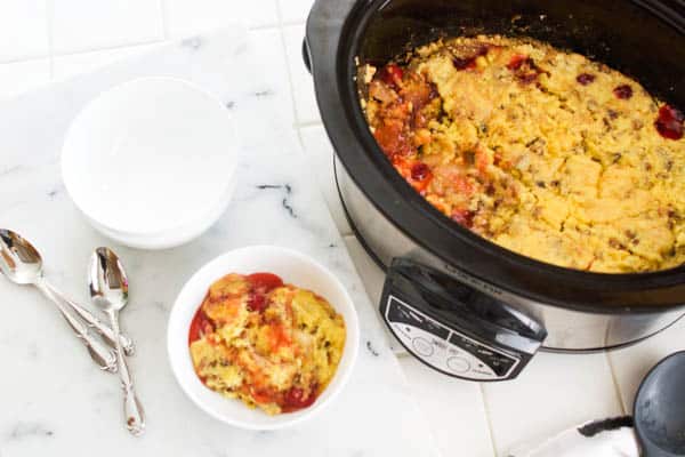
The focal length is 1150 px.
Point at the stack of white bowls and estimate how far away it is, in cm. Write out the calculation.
Pixel: (151, 162)
Opposite edges: (71, 194), (233, 128)
Size in the image = sqrt((233 - 71)**2 + (194 - 128)**2) = 175 px
Actual size ~ 14.3 cm
Distance from the camera = focal length * actual size / size in the image = 1150 * 14.3 / 175 = 94.0 cm
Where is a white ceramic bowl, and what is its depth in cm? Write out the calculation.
Pixel: (292, 275)
Opposite edges: (185, 392), (324, 269)
Size in the image = sqrt((324 - 185)**2 + (392 - 269)**2) = 186 px
Actual size ~ 14.3 cm
Distance from the camera = focal length * actual size / size in the image = 1150 * 14.3 / 186 = 88.4 cm
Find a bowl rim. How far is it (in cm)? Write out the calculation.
Pixel: (338, 375)
Opposite edges: (167, 331), (359, 350)
Size in the image = sqrt((359 - 167)**2 + (350 - 331)**2) = 193 px
Actual size ~ 14.4 cm
Distance from the camera = focal length * actual size / size in the image = 1150 * 14.4 / 193 = 85.8 cm
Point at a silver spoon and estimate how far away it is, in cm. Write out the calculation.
Pixel: (112, 305)
Opposite edges: (101, 248), (137, 433)
Size in the image = sqrt((137 - 101)**2 + (433 - 248)**2) = 188 px
Actual size ~ 15.1 cm
Distance from the camera = focal length * actual size / size in the image = 1150 * 15.1 / 188 = 92.4 cm
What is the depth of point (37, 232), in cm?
96.5
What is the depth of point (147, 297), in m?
0.942
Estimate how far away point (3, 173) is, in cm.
98.4
